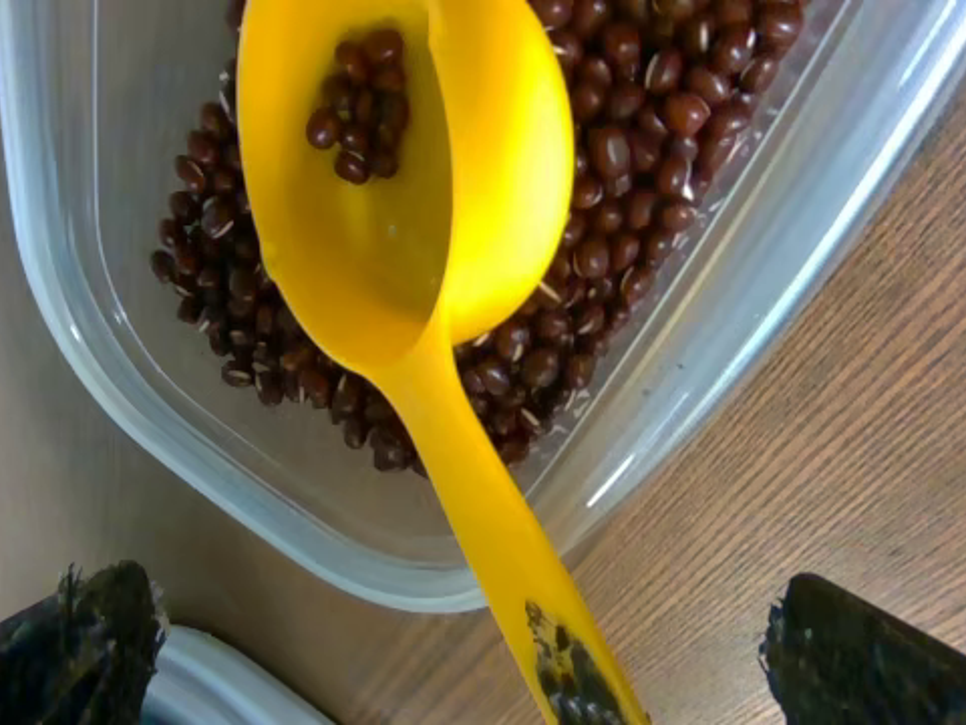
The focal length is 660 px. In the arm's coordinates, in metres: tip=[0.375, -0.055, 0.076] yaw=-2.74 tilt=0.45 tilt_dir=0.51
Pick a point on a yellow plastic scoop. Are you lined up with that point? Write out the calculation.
Yellow plastic scoop: pixel (403, 224)
Where the gripper would land: (480, 584)
Offset right in the image ≈ -0.033 m
Offset up in the image ≈ 0.041 m
Image right, in the arm's axes = (cos(yaw), sin(yaw)) = (cos(-2.74), sin(-2.74)) = (-0.920, -0.391)
Image up, in the arm's axes = (-sin(yaw), cos(yaw)) = (0.391, -0.920)
Move = offset right · image right + offset up · image up = -0.033 · (-0.920, -0.391) + 0.041 · (0.391, -0.920) = (0.046, -0.025) m
New position = tip + move = (0.375, -0.055) + (0.046, -0.025) = (0.421, -0.080) m
Length of the move = √(0.046² + (-0.025)²) = 0.052 m
Lined up (within 0.02 m)? 0.052 ≥ 0.02, so no
